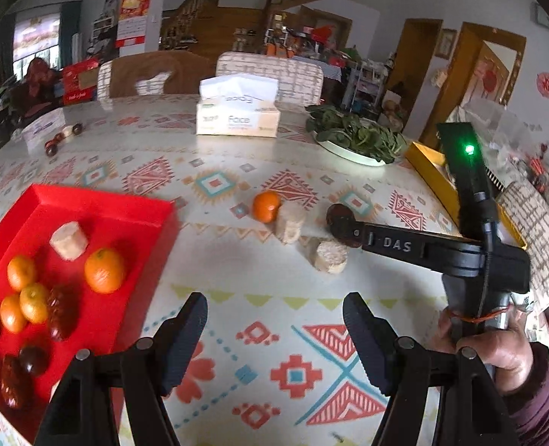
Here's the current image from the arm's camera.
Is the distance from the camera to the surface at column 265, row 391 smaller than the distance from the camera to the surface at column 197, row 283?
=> Yes.
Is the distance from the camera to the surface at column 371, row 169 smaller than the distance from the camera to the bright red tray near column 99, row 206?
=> No.
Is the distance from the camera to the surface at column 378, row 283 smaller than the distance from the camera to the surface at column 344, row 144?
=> Yes.
